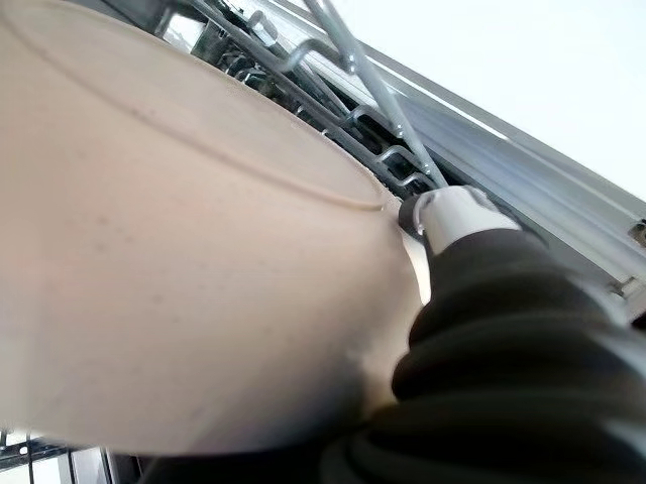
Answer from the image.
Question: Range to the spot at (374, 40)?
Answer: The depth is 23.4 centimeters.

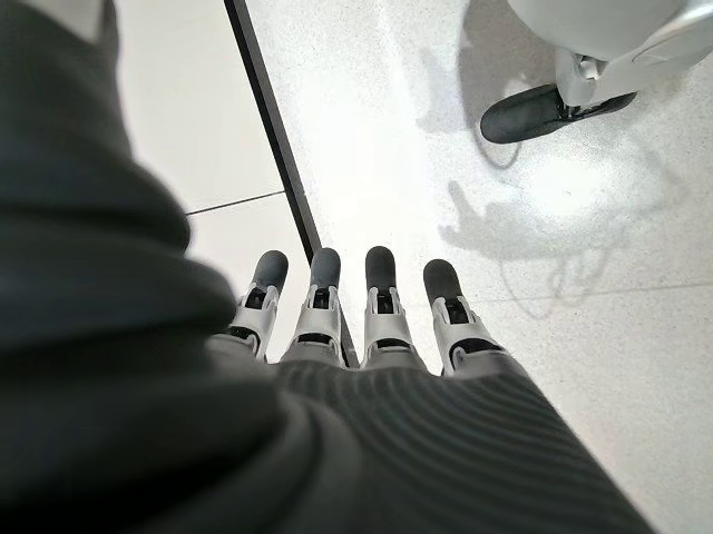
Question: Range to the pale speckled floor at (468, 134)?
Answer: The depth is 60.3 centimeters.

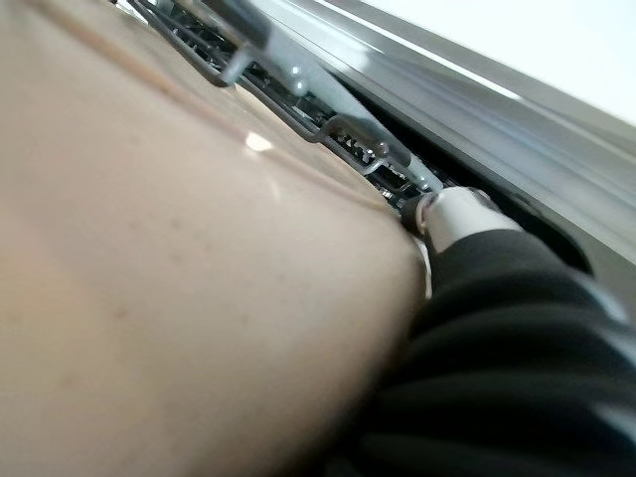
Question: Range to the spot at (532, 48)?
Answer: The depth is 11.9 centimeters.

